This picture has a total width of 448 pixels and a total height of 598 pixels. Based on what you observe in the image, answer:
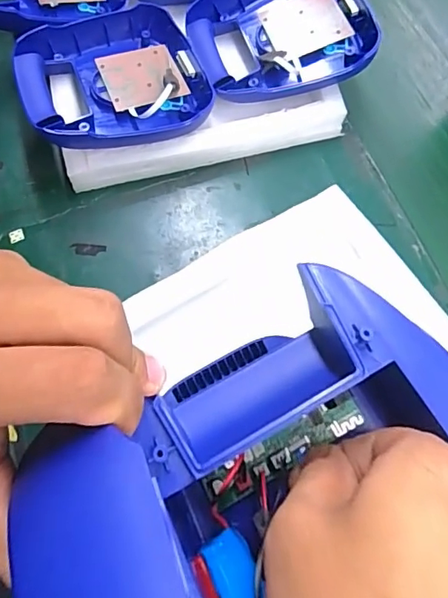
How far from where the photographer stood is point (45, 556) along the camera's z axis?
0.158 m

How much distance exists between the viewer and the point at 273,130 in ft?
1.518

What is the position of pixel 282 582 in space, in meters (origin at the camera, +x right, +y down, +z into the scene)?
(0.015, 0.075, 0.173)

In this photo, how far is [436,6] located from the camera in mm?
841

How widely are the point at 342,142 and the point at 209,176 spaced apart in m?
0.147

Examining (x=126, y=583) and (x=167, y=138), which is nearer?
(x=126, y=583)

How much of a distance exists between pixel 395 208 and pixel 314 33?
0.196 m

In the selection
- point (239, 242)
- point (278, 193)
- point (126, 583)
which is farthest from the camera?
point (278, 193)

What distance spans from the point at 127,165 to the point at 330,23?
0.258m

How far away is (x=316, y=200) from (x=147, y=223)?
0.164 metres

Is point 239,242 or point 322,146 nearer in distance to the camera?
point 239,242

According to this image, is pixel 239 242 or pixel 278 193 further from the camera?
pixel 278 193

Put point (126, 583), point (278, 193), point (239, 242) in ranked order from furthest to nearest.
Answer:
point (278, 193)
point (239, 242)
point (126, 583)

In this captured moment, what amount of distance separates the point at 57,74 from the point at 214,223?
222 mm

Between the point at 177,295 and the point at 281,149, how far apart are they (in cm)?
19.6

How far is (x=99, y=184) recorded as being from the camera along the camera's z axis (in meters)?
0.459

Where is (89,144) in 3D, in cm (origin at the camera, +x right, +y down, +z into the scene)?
(-12.5, -14.5, 41.8)

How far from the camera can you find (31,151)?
1.577ft

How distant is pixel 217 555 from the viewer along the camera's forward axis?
0.782 ft

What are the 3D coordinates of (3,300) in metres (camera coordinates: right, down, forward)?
(-0.073, -0.002, 0.160)

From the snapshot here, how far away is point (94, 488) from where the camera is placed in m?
0.161

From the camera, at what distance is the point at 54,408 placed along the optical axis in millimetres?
158

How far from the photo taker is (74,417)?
16.2 cm
